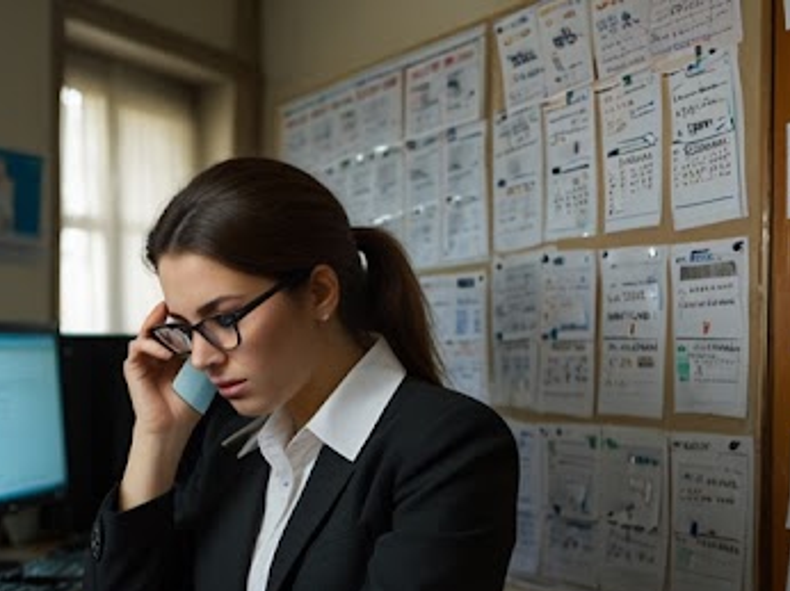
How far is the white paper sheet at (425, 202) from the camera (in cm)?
250.4
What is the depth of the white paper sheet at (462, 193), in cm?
238.9
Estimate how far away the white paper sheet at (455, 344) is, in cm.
239.8
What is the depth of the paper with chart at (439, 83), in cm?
244.3
